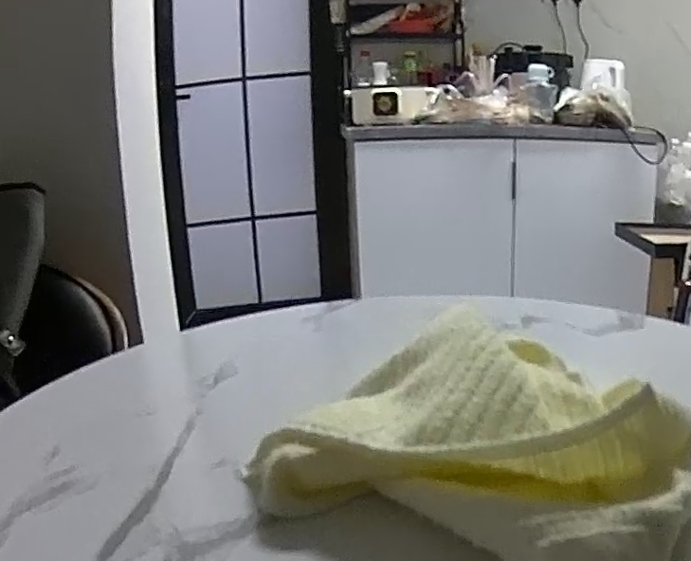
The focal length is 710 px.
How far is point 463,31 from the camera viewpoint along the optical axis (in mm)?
2416

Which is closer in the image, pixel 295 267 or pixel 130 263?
pixel 130 263

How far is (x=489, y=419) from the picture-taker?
10.30 inches

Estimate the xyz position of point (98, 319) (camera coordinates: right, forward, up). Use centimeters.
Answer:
(-29.0, 79.1, -3.4)

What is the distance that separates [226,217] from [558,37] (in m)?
1.424

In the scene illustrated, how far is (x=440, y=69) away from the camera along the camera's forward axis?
7.955 ft

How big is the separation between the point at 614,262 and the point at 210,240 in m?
1.482

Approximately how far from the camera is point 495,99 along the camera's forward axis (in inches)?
81.89

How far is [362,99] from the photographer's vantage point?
2.148 metres

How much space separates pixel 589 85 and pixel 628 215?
1.525 ft

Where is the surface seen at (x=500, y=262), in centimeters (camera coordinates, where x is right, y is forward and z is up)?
(48.6, 220.7, 6.2)

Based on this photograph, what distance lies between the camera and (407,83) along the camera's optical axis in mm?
2373

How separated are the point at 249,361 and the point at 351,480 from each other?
0.653 feet

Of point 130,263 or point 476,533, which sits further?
point 130,263

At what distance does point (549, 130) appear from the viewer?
6.818ft

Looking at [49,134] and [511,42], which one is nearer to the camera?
[49,134]

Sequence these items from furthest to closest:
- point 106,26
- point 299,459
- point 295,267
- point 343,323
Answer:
point 295,267, point 106,26, point 343,323, point 299,459

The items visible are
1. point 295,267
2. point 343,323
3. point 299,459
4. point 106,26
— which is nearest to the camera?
point 299,459

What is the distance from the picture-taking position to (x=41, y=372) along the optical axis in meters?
0.752

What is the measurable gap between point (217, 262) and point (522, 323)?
2.304 meters

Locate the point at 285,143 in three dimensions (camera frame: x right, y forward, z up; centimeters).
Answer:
(-23.1, 261.8, 52.1)

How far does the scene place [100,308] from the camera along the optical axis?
31.64 inches

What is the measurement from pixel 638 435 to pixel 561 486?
3.7 cm
